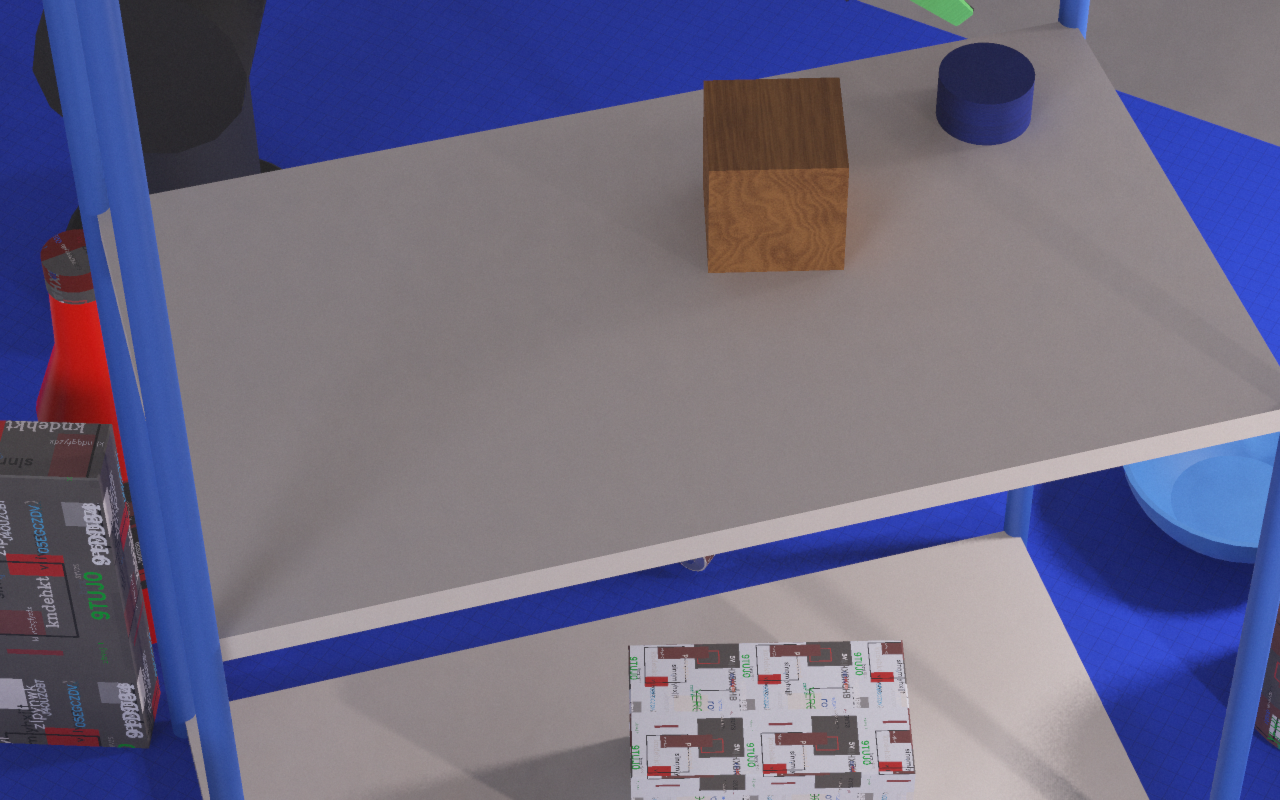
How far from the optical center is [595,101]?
72.14 inches

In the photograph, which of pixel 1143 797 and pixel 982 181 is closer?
pixel 982 181

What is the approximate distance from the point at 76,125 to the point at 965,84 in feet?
1.153

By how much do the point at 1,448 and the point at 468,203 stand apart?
25.4cm

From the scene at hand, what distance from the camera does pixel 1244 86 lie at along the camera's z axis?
2.878m

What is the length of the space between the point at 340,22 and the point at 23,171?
21.1 cm

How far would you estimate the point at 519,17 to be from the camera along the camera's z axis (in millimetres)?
1885

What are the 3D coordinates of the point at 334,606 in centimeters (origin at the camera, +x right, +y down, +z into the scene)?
(-10.7, 7.2, 113.5)

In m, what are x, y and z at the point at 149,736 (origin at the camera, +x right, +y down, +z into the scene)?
(-0.229, 0.157, 1.509)

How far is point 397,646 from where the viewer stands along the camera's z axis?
5.094 feet

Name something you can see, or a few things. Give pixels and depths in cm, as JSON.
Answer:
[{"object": "block", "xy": [774, 175], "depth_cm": 121.6}]

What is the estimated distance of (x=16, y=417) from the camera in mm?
1662

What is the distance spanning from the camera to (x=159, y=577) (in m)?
1.433

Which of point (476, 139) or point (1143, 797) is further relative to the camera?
point (1143, 797)

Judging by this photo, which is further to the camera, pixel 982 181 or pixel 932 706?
pixel 932 706

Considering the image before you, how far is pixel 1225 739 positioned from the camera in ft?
4.387

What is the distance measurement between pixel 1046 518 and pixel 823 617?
0.448 feet

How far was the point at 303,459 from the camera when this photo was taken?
118.4 cm
